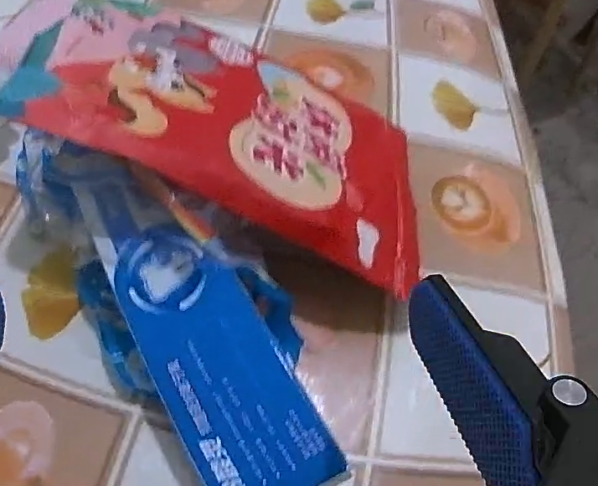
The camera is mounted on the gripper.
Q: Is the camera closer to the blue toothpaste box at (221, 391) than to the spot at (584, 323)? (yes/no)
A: yes
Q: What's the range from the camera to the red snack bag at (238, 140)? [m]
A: 0.21 metres
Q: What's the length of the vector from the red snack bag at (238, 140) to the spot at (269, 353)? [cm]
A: 9 centimetres
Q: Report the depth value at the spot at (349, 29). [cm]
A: 38 centimetres
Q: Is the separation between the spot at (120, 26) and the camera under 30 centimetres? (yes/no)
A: yes
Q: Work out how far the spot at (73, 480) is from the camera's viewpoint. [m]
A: 0.18 metres
